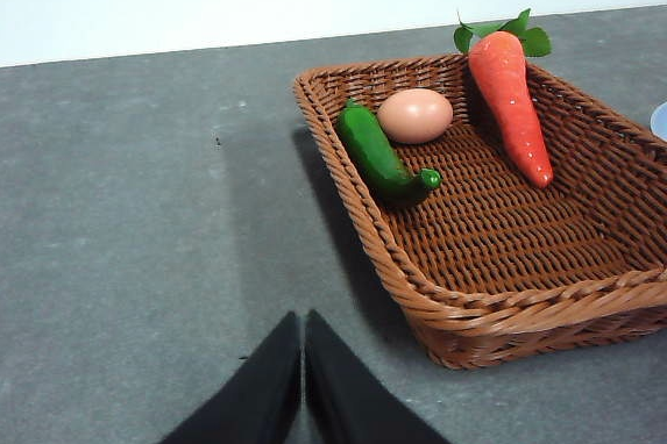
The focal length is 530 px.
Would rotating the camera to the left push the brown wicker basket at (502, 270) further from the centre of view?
yes
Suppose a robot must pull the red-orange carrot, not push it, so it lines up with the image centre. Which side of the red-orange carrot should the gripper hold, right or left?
left
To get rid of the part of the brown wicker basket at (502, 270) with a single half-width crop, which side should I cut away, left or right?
right
